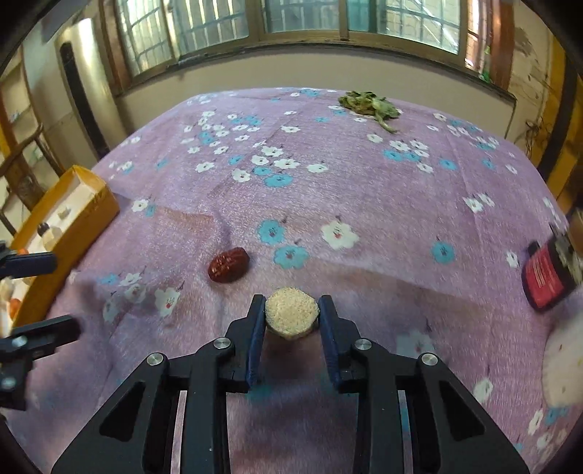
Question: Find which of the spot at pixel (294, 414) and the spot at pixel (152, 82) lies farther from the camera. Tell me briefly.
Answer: Farther: the spot at pixel (152, 82)

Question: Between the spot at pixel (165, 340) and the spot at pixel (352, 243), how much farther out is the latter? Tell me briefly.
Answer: About 0.035 m further away.

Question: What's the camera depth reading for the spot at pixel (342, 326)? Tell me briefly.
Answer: 0.090 m or so.

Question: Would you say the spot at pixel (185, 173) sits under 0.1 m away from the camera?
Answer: no

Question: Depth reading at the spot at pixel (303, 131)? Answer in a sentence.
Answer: The camera is 0.274 m from the spot at pixel (303, 131).

